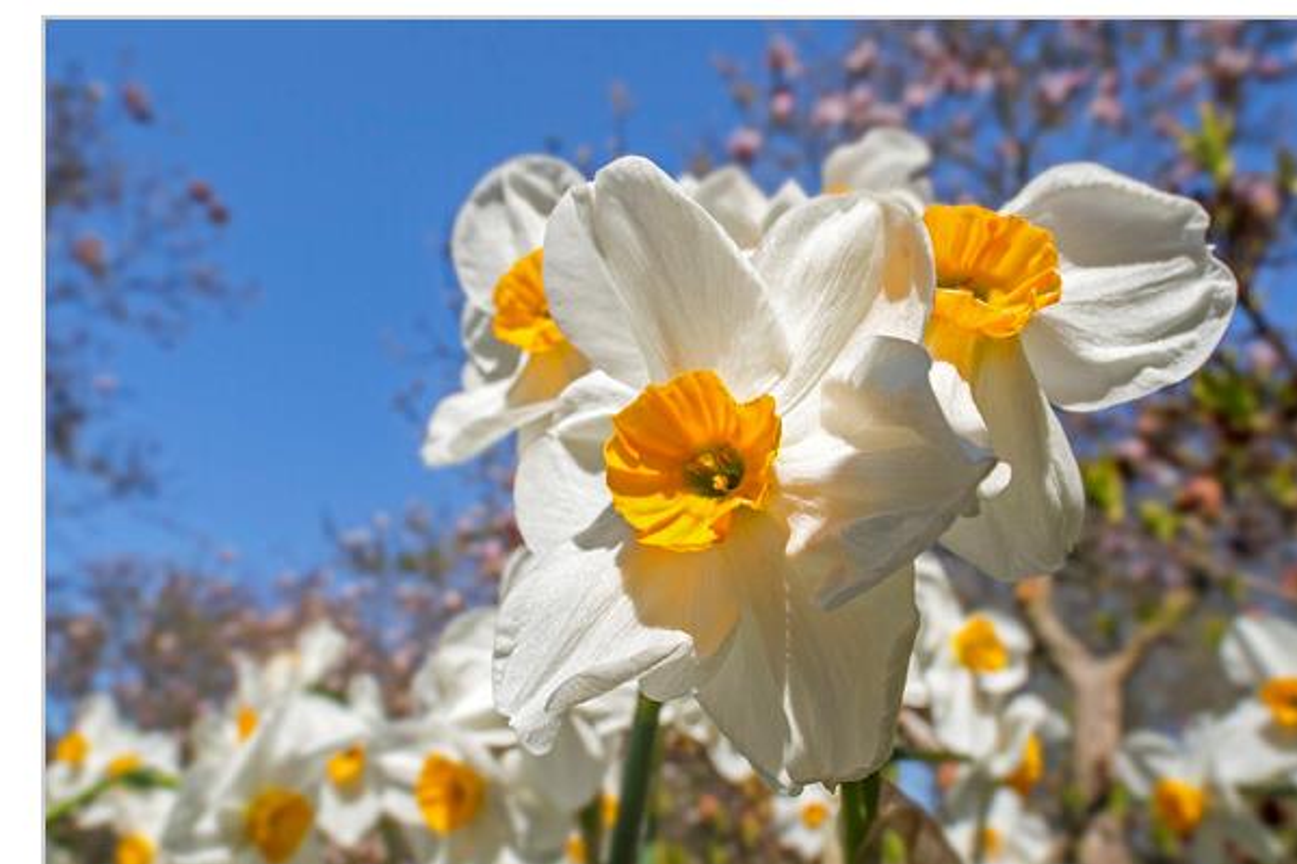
**Question:** Find the depth of the white petal located at column 808, row 668. I need it in mm. No need to be exact.
**Answer:** 151

**Question:** The cluster of white flowers located at column 795, row 423 is how far from the camera (mm)? No need to be exact.
**Answer:** 155

**Question:** Estimate the distance between the camera and the spot at pixel column 979, row 237. I need it in mm. No need to be exact.
**Answer:** 166

**Question:** If I'm looking through this camera, how far away is the spot at pixel column 1092, row 265 (mm)? No need to be exact.
**Answer:** 177

**Question:** Estimate the camera's range to the spot at pixel column 713, row 273. I need it in mm. No need to be exact.
**Answer:** 156

**Question:** At what distance from the camera does the spot at pixel column 702, row 477 appear (mm)? No need to be exact.
**Answer:** 160

